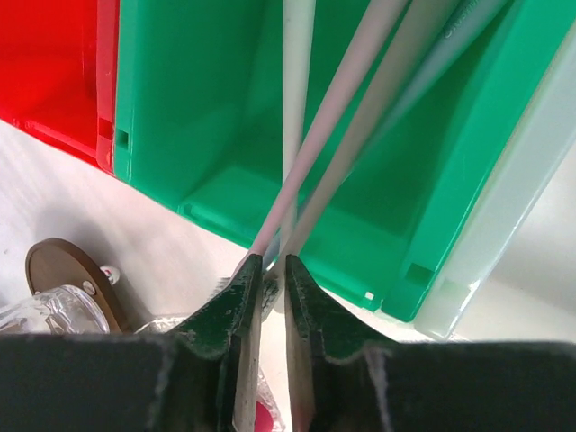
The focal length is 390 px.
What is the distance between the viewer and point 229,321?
8.3cm

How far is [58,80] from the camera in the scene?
228mm

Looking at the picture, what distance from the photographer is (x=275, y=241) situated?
0.146 metres

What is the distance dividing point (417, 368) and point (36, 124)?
251 mm

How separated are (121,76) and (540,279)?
0.618 feet

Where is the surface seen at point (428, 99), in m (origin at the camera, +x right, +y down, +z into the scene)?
(0.059, -0.049, 0.165)

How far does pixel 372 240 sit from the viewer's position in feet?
0.614

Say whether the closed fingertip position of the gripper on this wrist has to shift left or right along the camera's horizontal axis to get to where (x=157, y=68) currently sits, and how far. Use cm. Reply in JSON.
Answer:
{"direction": "left", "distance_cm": 4.1}

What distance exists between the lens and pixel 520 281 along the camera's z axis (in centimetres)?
17.5

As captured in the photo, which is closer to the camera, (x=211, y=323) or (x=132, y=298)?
(x=211, y=323)

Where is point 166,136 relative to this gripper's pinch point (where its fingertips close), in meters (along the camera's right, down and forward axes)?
(-0.043, -0.049, 0.005)

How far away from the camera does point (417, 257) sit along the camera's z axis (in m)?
0.111

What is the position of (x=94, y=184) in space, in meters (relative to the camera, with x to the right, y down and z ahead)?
(-0.144, -0.023, 0.282)

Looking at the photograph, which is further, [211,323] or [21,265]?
[21,265]

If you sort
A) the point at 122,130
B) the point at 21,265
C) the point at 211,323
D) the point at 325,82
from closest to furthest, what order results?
the point at 211,323 < the point at 122,130 < the point at 325,82 < the point at 21,265

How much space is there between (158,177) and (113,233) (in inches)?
6.10

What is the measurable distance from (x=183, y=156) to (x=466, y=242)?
0.391ft

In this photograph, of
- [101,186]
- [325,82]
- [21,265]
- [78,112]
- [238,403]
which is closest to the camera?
[238,403]

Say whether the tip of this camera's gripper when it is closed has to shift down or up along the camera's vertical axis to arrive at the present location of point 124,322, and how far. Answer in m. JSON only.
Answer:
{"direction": "down", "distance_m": 0.064}

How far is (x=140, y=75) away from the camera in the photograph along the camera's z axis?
0.130m

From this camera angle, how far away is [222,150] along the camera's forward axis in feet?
0.653

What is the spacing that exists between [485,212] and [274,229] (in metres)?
0.070

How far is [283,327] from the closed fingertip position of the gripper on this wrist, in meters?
0.116

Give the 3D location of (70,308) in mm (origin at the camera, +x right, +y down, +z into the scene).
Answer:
(-158, 67, 276)

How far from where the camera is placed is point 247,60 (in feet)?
0.597

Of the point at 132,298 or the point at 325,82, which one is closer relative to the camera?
the point at 325,82
